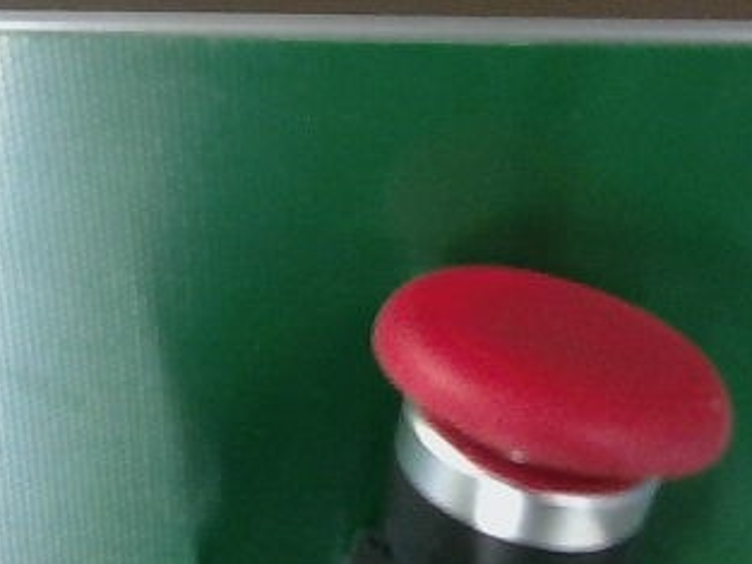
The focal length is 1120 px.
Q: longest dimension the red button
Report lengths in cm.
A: 4.1cm
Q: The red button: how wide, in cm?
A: 2.4cm
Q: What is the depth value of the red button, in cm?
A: 12.1cm
